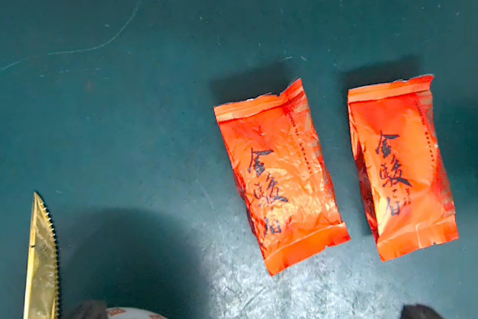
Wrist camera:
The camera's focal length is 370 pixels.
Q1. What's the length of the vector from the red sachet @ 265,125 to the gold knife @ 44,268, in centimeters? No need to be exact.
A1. About 15cm

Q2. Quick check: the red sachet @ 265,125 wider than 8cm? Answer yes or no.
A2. No

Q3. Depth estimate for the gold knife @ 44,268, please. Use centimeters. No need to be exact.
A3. About 22cm

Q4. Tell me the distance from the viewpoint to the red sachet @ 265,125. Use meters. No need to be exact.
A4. About 0.21m

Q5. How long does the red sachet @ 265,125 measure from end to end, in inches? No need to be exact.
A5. About 4in

